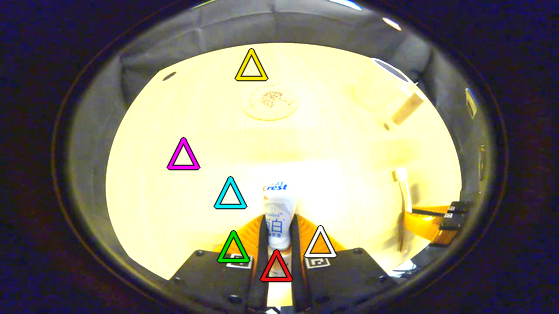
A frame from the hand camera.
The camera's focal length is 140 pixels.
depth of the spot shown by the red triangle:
103mm.
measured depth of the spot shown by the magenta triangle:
177mm.
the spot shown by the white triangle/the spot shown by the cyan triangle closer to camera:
The spot shown by the white triangle.
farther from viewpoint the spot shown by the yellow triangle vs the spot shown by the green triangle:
The spot shown by the yellow triangle.
